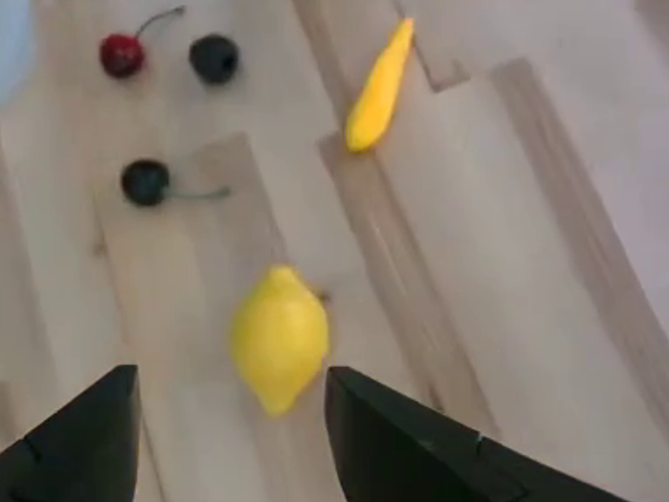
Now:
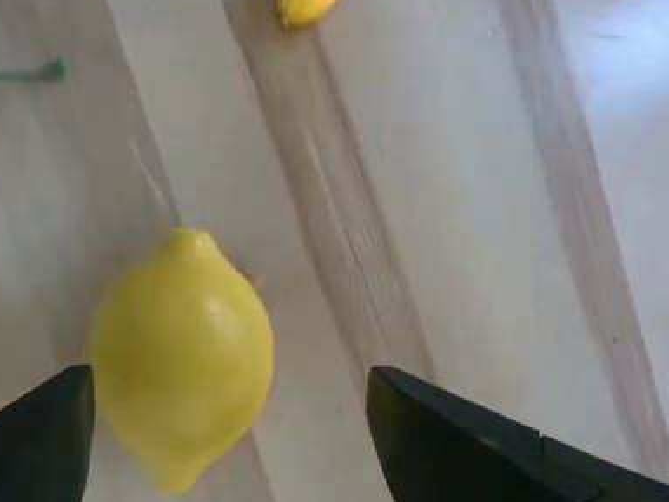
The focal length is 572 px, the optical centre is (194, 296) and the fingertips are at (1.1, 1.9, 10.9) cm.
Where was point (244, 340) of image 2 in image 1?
[305, 325]
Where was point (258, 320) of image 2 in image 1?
[321, 316]
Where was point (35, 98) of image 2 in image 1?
[215, 206]
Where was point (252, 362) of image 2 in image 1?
[310, 336]
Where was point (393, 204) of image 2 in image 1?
[433, 253]
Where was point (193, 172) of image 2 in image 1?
[300, 241]
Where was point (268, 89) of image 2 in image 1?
[345, 189]
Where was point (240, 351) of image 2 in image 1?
[302, 331]
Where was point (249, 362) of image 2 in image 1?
[308, 337]
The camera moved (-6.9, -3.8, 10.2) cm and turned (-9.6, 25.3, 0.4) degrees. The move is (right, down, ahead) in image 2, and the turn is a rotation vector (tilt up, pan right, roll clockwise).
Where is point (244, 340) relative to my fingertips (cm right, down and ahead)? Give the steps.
In image 1: (305, 325)
Lens distortion: small
With the camera's turn undone = (305, 325) rotated by (9.6, -25.3, -0.4) degrees = (47, 227)
Disparity in x = 47 - 244 = -197 px
Pixels from centre = 47 - 194 = -147 px
Depth = (focal length * move right - pixels from centre * move ahead) / disparity = (572 * (-6.9) - (-147) * 10.2) / (-197) = (-3946.8 - (-1499.4)) / (-197) = -2447.4 / (-197) = 12.4 cm
Right of the camera = (x - centre x) * depth / focal length = (244 - 194) * 12.4 / 572 = 1.1 cm
Down from the camera = (y - centre y) * depth / focal length = (340 - 296) * 12.4 / 572 = 1.0 cm
Offset = (right, down, depth) - fingertips = (1.1, 1.0, 12.4) - (1.1, 1.9, 10.9) = (0.0, -0.9, 1.5) cm
If I closed now, would that point be between the fingertips? no
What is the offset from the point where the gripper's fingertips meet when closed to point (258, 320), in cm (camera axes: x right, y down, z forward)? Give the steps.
In image 1: (321, 316)
Lens distortion: small
With the camera's turn undone = (321, 316) rotated by (9.6, -25.3, -0.4) degrees = (63, 218)
Disparity in x = 63 - 258 = -195 px
Pixels from centre = 63 - 194 = -131 px
Depth = (focal length * move right - pixels from centre * move ahead) / disparity = (572 * (-6.9) - (-131) * 10.2) / (-195) = (-3946.8 - (-1336.2)) / (-195) = -2610.6 / (-195) = 13.4 cm
Right of the camera = (x - centre x) * depth / focal length = (258 - 194) * 13.4 / 572 = 1.5 cm
Down from the camera = (y - centre y) * depth / focal length = (320 - 296) * 13.4 / 572 = 0.6 cm
Offset = (right, down, depth) - fingertips = (1.5, 0.6, 13.4) - (1.1, 1.9, 10.9) = (0.4, -1.3, 2.5) cm
If I closed now, would that point be between the fingertips? no
